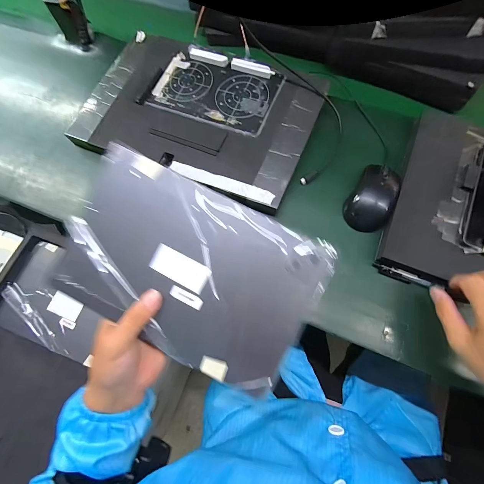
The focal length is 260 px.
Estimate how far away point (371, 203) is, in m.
0.37
